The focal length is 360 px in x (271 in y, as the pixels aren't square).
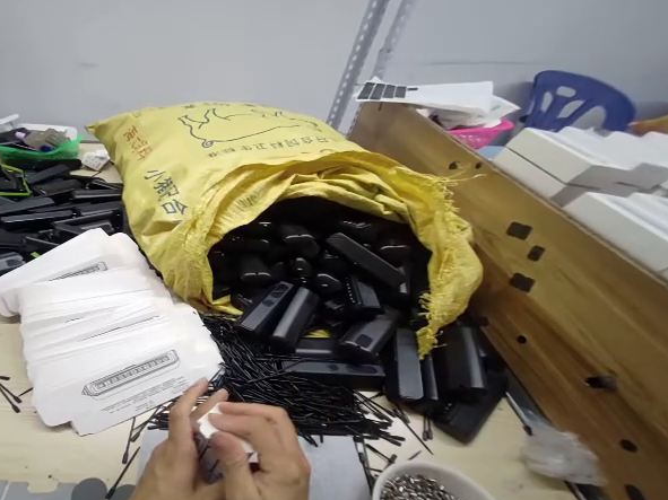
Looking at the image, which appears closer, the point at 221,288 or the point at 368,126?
the point at 221,288

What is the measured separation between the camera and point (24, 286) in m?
0.379

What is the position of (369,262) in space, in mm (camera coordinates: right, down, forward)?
(42, 26, 542)

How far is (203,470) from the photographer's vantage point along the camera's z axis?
23.5cm

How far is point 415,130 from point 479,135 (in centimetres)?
17.5

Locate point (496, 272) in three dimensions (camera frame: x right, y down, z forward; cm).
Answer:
(20.4, 4.6, 61.2)

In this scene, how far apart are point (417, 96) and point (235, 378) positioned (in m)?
0.844

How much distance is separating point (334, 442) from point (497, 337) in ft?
1.006

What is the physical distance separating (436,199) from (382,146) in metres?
0.452

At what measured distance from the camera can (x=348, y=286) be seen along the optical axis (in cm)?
54.2

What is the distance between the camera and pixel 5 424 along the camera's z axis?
11.04 inches

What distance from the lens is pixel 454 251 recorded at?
543 mm

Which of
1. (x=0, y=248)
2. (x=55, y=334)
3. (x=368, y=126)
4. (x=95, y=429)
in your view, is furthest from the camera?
(x=368, y=126)

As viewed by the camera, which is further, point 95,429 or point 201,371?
point 201,371

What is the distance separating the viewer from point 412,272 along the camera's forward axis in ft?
1.944

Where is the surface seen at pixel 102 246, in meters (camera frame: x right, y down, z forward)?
(-0.343, -0.012, 0.469)

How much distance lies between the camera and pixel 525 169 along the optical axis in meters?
0.599

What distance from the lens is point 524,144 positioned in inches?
24.26

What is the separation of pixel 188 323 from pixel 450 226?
0.372 m

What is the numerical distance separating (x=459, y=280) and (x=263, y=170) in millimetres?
311

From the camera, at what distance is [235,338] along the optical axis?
1.509 ft

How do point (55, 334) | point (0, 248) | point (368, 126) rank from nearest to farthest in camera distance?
point (55, 334)
point (0, 248)
point (368, 126)

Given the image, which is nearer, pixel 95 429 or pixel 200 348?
pixel 95 429
